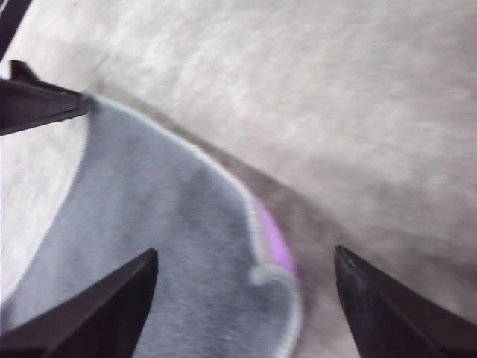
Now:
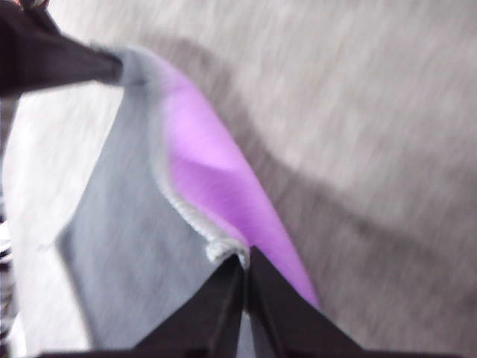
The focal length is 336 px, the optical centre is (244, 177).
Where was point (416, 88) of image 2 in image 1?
[347, 189]
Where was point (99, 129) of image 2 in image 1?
[53, 196]
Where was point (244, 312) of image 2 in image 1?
on the gripper
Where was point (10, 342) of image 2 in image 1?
out of view
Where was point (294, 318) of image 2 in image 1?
on the gripper
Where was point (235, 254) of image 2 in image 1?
on the gripper
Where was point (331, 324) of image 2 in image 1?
on the gripper
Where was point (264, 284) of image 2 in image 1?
on the gripper
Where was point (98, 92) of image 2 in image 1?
[53, 160]
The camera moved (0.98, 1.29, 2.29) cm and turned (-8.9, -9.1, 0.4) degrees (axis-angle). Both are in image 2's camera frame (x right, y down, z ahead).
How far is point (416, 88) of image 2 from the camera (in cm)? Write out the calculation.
Same point in image 1: (347, 189)
Lens distortion: small
Corrected for the turn = (347, 189) rotated by (8.9, 9.1, -0.4) degrees = (410, 135)
Parallax in y = 135 - 88 = 47 px
Pixels from centre = 135 - 177 = -42 px
Depth = (focal length · move down - pixels from centre · move ahead) / parallax = (336 · 1.29 - (-42) · 2.29) / 47 = (433.44 - (-96.18)) / 47 = 529.62 / 47 = 11.3 cm
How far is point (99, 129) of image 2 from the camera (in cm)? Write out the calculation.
Same point in image 1: (53, 196)
Lens distortion: small
Corrected for the turn = (53, 196) rotated by (8.9, 9.1, -0.4) degrees = (118, 145)
Parallax in x = 118 - 99 = 19 px
Pixels from centre = 118 - 244 = -126 px
Depth = (focal length · move right - pixels from centre · move ahead) / parallax = (336 · 0.98 - (-126) · 2.29) / 19 = (329.28 - (-288.54)) / 19 = 617.82 / 19 = 32.5 cm
